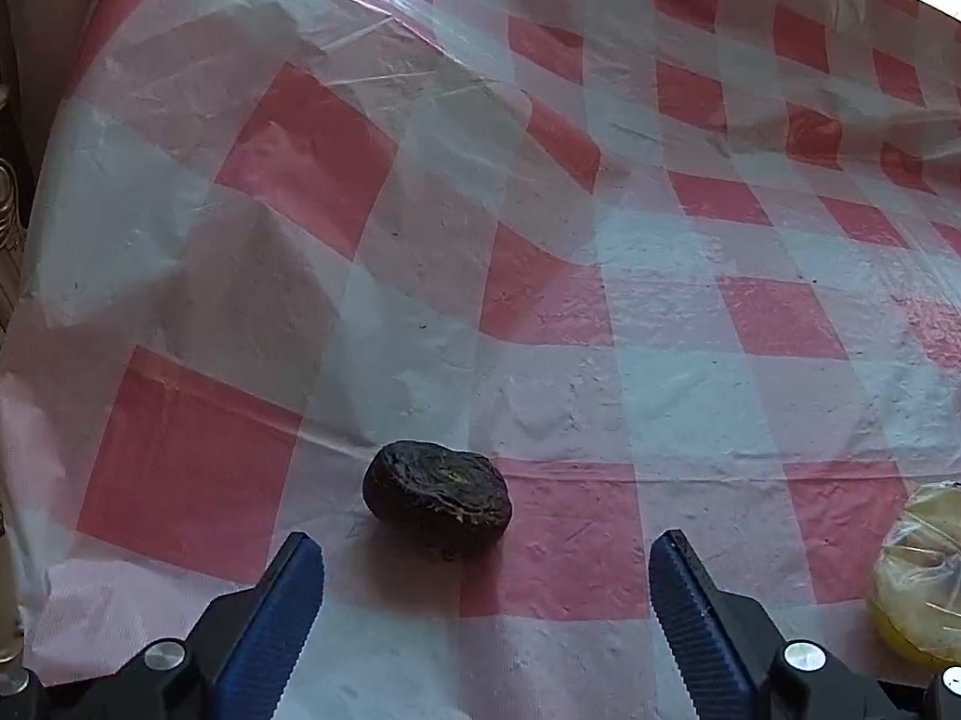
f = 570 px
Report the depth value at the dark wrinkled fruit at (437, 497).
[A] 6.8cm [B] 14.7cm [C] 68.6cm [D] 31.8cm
B
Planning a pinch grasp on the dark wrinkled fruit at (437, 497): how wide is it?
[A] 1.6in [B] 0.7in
A
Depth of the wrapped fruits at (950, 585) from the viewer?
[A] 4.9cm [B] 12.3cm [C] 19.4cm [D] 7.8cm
B
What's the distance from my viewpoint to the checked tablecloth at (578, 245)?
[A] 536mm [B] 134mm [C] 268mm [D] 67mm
C
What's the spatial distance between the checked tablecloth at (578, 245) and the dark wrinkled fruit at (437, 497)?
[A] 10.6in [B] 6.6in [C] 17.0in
B
